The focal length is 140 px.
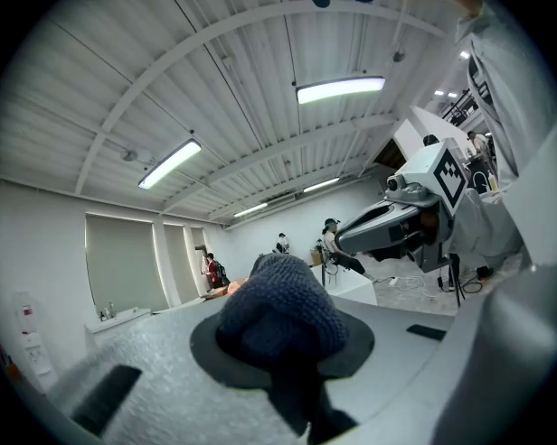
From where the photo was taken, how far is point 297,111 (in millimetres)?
1591

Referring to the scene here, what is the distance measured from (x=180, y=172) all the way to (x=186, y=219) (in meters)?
2.011

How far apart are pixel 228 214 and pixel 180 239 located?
1.589 meters

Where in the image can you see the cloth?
(282, 309)

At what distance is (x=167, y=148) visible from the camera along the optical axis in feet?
4.532

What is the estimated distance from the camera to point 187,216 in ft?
10.525

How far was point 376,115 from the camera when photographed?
1851mm

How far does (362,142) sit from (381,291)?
3.143m

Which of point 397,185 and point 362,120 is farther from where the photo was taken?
point 362,120

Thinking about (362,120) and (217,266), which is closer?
(362,120)

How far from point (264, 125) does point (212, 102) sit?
2.590 feet

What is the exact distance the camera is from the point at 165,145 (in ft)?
4.366

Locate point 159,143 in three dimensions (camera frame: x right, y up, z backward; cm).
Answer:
(-150.5, 100.4, -124.9)

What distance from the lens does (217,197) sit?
322.6cm

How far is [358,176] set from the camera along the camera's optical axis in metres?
3.998

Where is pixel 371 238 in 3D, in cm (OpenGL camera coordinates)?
(10.4, -1.8, -13.6)

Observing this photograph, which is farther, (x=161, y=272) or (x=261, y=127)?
(x=161, y=272)

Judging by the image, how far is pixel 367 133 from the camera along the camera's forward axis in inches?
92.10
